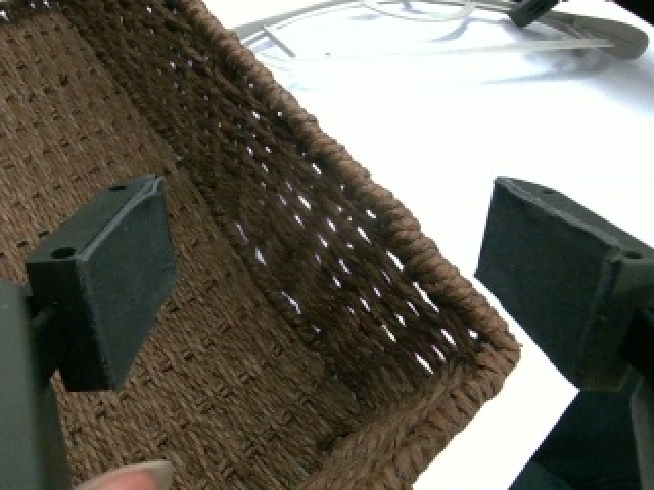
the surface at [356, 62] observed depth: 368 mm
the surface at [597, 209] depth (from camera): 340 mm
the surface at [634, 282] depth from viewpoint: 78 mm
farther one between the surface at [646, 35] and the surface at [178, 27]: the surface at [646, 35]
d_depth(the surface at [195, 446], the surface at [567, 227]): 108 mm
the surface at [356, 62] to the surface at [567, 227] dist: 318 mm
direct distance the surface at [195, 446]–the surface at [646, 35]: 586 mm
